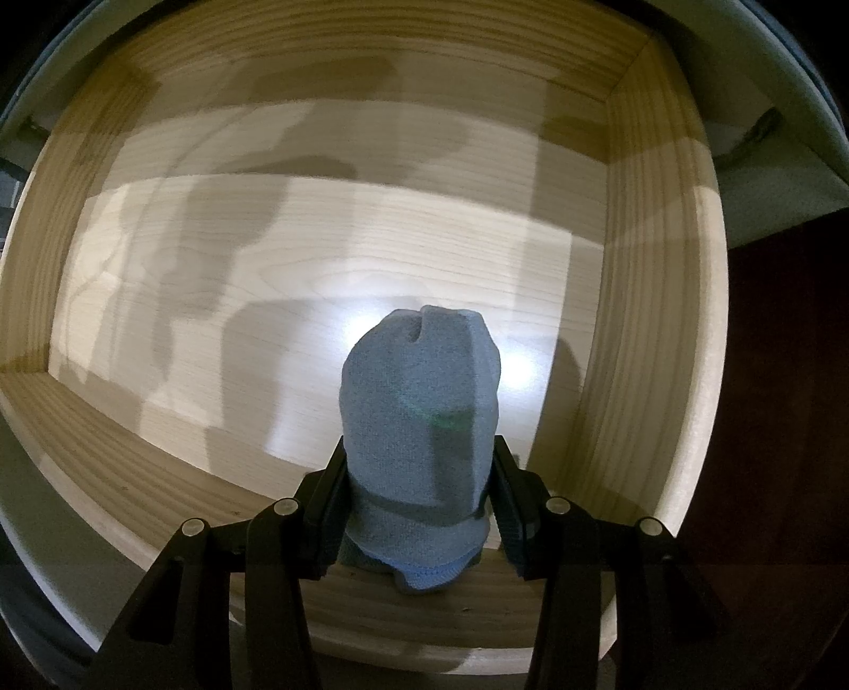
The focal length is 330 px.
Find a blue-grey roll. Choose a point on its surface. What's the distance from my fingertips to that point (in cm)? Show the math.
Where the fingertips would meet: pixel (423, 445), depth ≈ 12.9 cm
Blue-grey roll: pixel (425, 404), depth ≈ 8.2 cm
Forward = object depth − fingertip depth = 8.2 − 12.9 = -4.7 cm
Right of the fingertips ≈ 0.0 cm
Down from the fingertips ≈ -2.4 cm
Straight-line distance = √(forward² + right² + down²) = √((-4.7)² + 0.0² + (-2.4)²) = 5.3 cm
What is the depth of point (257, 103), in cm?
13.2
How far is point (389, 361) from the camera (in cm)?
8.4
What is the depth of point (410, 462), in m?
0.08
